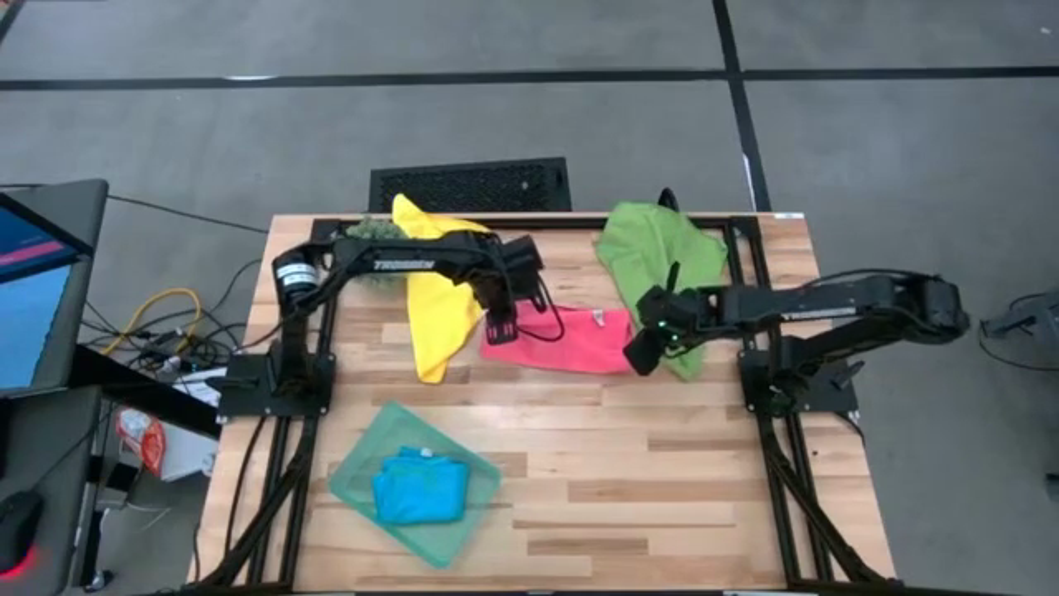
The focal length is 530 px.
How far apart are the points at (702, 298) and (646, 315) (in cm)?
8.9
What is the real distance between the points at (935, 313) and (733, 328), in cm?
24.5
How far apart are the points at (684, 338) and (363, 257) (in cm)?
52.1
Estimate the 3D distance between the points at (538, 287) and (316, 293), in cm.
38.4
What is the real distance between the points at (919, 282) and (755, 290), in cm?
20.6
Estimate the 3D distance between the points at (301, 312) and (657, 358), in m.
0.571
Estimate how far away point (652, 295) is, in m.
0.835
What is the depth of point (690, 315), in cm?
81.1
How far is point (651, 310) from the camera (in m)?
0.825
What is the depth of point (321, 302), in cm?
72.3
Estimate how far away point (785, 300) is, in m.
0.743
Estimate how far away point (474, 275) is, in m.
0.815
